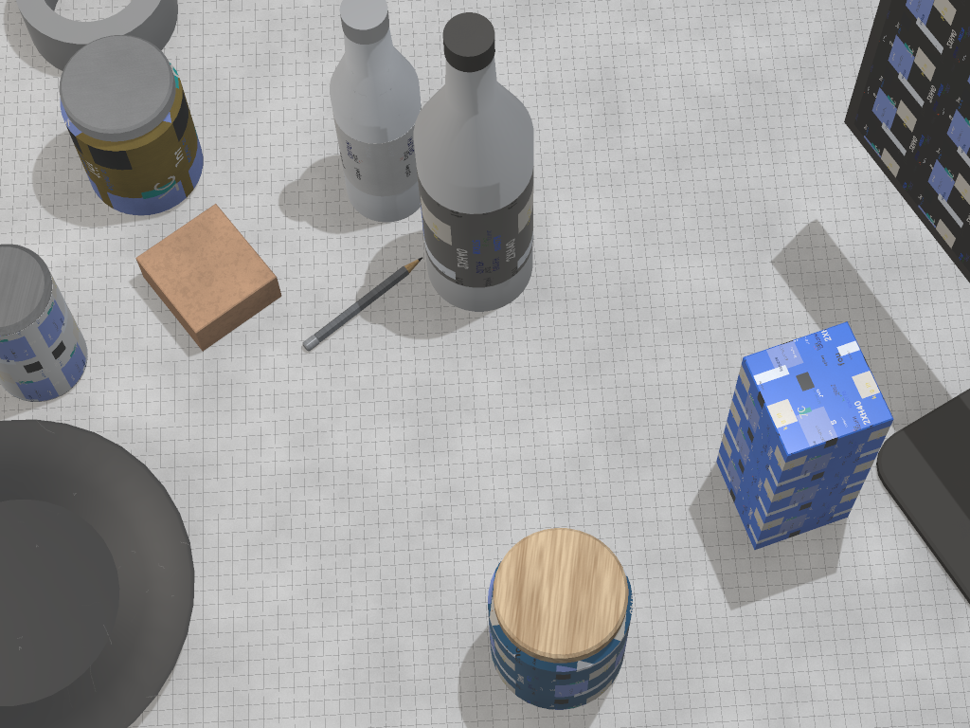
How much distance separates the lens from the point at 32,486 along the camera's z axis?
4.406ft

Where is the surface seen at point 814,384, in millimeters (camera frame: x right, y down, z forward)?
(196, 12, 1172)

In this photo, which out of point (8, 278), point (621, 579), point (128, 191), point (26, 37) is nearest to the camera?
point (621, 579)

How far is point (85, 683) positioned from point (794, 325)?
1.785 feet

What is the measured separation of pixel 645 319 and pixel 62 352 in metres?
0.405

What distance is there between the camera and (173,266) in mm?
1377

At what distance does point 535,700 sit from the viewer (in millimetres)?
1265

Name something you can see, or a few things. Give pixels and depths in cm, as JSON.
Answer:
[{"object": "box", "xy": [209, 277], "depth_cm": 137.3}, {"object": "jar", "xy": [131, 124], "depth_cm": 132.1}]

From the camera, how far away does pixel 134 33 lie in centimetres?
144.2

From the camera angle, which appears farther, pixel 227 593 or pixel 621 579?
pixel 227 593

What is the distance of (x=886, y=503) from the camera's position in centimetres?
133.4

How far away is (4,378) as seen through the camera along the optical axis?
134.0 cm

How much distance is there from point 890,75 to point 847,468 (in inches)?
9.59

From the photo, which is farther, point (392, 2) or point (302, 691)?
point (392, 2)

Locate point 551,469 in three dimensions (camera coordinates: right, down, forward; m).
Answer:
(0.046, 0.072, 1.348)

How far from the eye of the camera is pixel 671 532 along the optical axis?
4.359ft

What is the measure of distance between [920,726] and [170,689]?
49.0cm

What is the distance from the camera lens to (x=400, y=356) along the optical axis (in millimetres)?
1383
